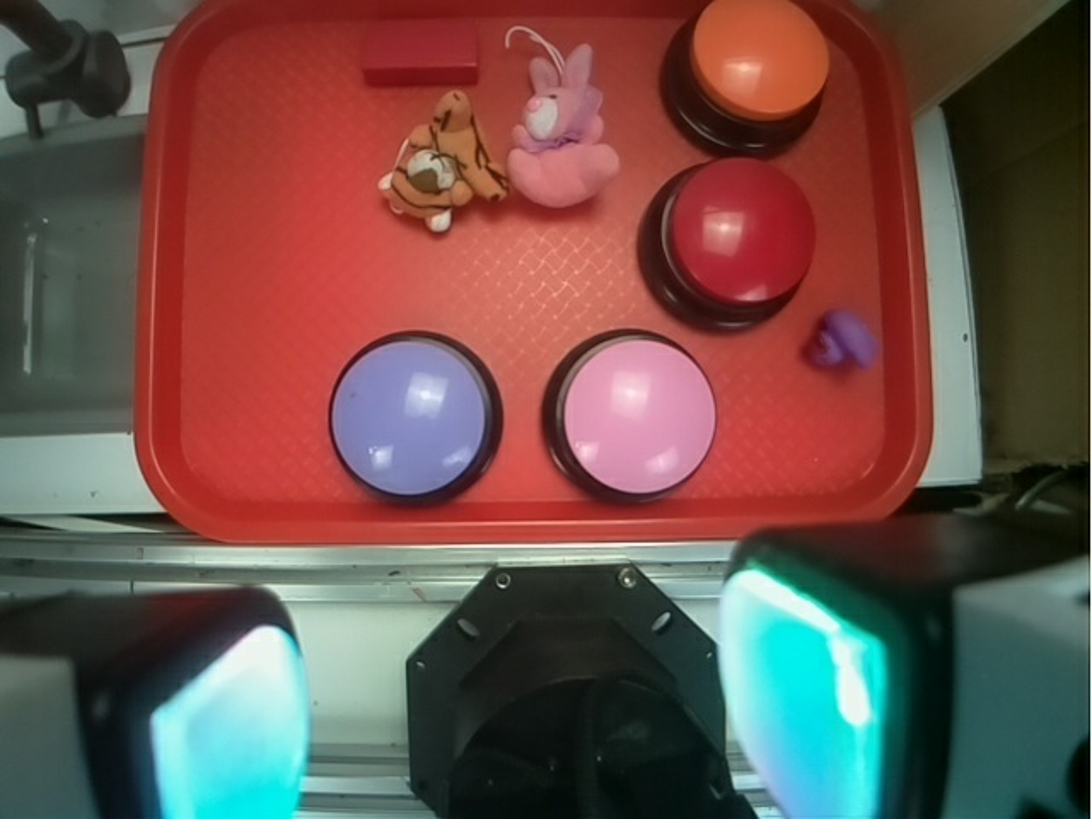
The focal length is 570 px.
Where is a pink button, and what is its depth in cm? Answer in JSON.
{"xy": [632, 417], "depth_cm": 25.6}
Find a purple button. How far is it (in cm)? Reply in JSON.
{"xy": [415, 417], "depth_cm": 25.1}
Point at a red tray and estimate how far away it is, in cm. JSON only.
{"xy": [188, 290], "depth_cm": 28.6}
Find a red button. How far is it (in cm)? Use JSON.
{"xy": [736, 238], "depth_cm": 25.7}
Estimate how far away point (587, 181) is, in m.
0.260
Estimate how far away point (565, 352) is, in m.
0.287
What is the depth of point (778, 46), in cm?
26.2
